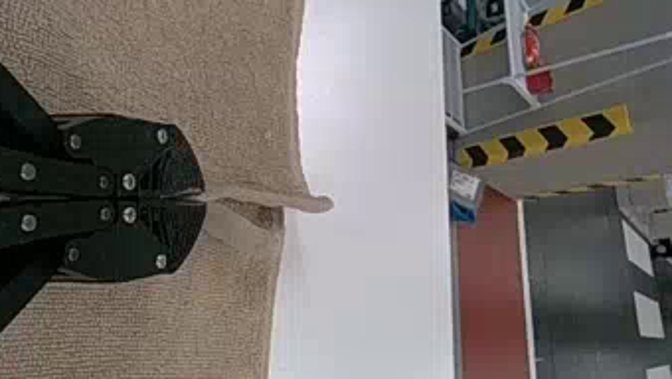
Weighing point (388, 178) against point (635, 137) for camera distance, the nearer is point (388, 178).
In camera coordinates, point (601, 344) has a depth of 3.9 metres.
Measured point to point, point (576, 162) and point (236, 350) are 2.3 metres apart.
The straight-line distance between point (556, 162) and point (601, 344) is 2.7 metres.
Looking through the camera, point (576, 162) is about 2.1 metres away.
The distance from the camera to point (556, 162) is 2.1 metres.
From the camera's viewpoint, the farther of point (532, 289) and point (236, 350) is point (532, 289).
Going straight from point (532, 289) to point (635, 137) covers 1.3 metres.
